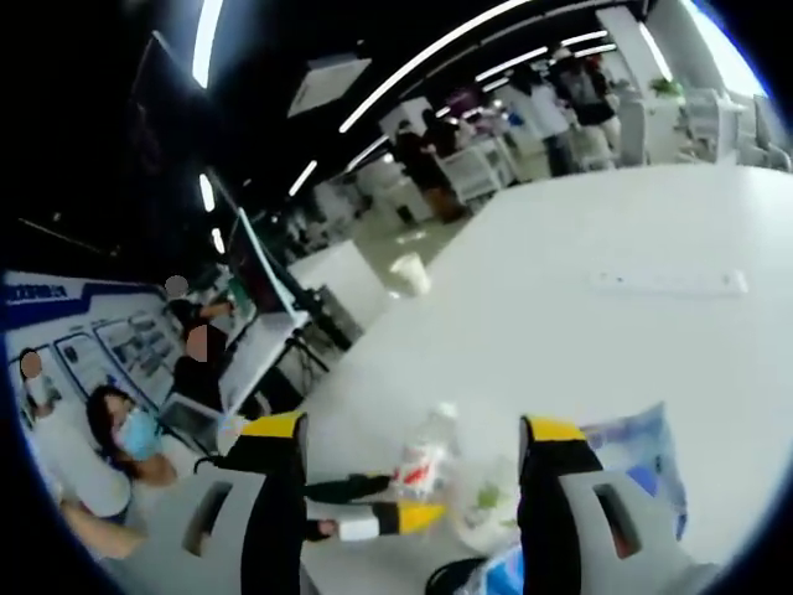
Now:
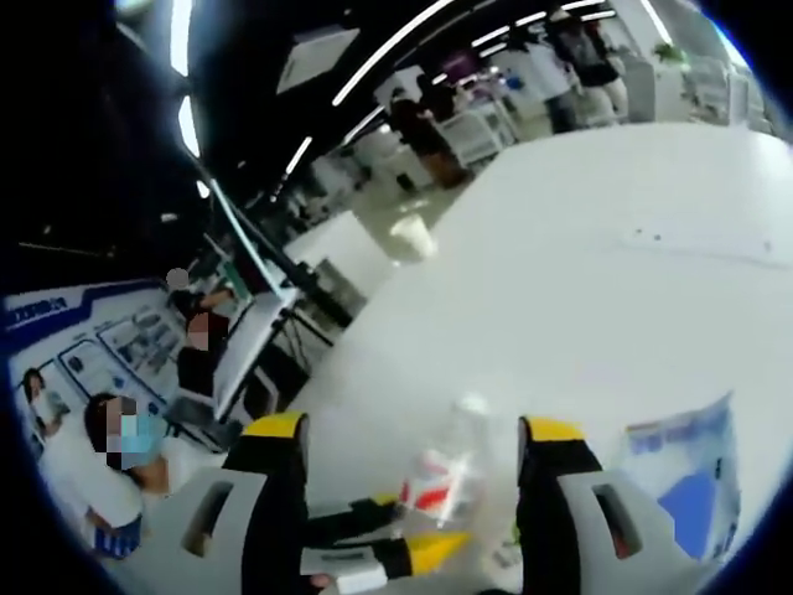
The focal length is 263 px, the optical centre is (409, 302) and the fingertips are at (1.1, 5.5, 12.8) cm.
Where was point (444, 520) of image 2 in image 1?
[426, 492]
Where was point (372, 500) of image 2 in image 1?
[364, 475]
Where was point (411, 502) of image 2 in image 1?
[401, 479]
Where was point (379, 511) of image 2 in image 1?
[368, 483]
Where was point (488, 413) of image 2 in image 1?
[457, 416]
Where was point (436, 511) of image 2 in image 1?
[420, 485]
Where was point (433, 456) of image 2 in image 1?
[416, 445]
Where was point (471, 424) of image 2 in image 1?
[445, 423]
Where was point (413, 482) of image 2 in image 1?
[401, 464]
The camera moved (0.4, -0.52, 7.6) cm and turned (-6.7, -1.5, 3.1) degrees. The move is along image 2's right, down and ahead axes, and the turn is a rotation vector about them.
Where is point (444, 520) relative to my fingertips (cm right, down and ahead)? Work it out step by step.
Match in image 1: (426, 492)
Lens distortion: too large to triangulate
Depth ≈ 14.4 cm
Right of the camera ≈ 2.6 cm
Down from the camera ≈ 16.1 cm
From the fingertips = (right, down, depth) − fingertips = (2.6, 16.1, 14.4) − (1.1, 5.5, 12.8) = (1.5, 10.6, 1.6) cm
Is that point where the fingertips would close? no
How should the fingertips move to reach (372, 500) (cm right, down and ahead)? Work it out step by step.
Match in image 1: (364, 475)
Lens distortion: too large to triangulate
Depth ≈ 18.2 cm
Right of the camera ≈ -3.3 cm
Down from the camera ≈ 17.4 cm
From the fingertips = (right, down, depth) − fingertips = (-3.3, 17.4, 18.2) − (1.1, 5.5, 12.8) = (-4.4, 11.9, 5.4) cm
Is that point where the fingertips would close? no
